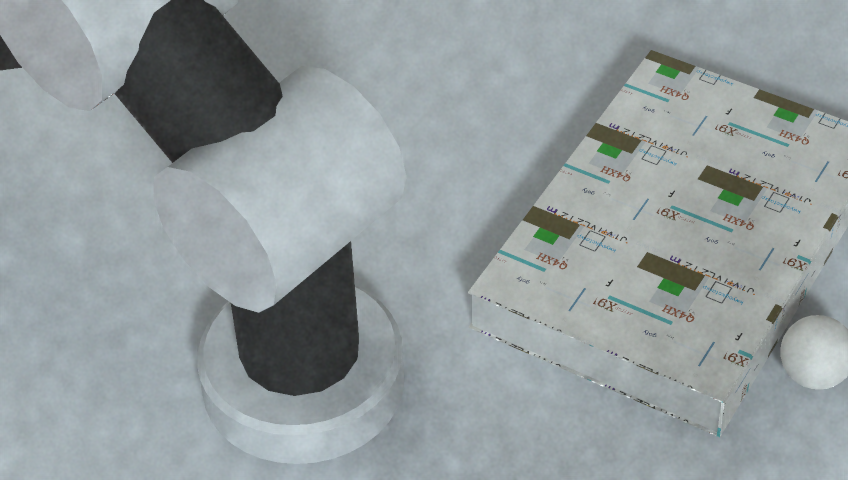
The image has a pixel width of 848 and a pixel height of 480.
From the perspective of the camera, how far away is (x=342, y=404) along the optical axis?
1092mm

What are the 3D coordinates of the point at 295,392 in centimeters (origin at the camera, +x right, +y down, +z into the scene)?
(-7.2, 8.6, 109.4)

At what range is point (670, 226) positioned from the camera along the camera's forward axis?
3.865ft

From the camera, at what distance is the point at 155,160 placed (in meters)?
1.275

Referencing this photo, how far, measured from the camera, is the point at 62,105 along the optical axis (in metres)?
1.312

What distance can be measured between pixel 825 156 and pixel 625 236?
144 millimetres

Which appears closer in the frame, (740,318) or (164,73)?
(164,73)

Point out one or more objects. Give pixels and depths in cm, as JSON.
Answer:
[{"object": "ball", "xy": [816, 352], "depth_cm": 110.4}]

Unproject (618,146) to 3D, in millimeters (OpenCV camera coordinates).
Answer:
(122, -59, 1225)

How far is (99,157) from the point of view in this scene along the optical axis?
1278 millimetres

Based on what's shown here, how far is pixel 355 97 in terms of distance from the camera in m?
1.006

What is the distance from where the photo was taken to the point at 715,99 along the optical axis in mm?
1251

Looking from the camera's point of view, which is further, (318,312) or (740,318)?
(740,318)

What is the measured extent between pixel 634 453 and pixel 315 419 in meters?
0.182

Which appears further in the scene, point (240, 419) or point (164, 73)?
point (240, 419)

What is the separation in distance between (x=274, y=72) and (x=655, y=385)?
37.3cm

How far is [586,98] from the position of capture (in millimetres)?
1303

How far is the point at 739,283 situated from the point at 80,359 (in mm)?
393
